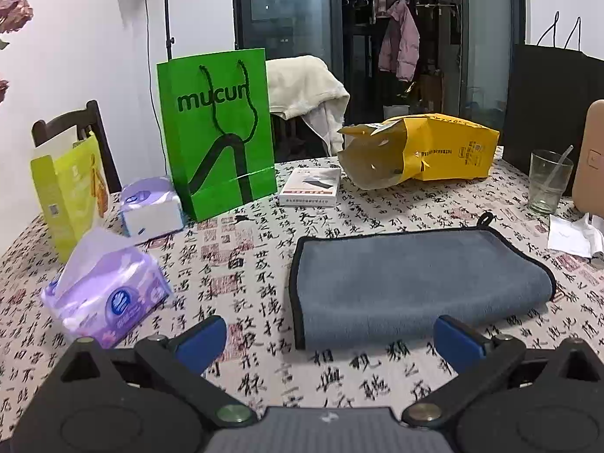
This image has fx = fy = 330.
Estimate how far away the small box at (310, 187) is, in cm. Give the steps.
Real size ≈ 9.7 cm
Edges: (282, 187), (338, 187)
Size in the image = 338 − 282 = 56 px
Depth = focal length × real size ÷ size in the image = 330 × 9.7 ÷ 56 = 57.2 cm
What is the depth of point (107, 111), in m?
1.04
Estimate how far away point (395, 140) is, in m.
0.47
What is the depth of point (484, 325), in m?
0.30
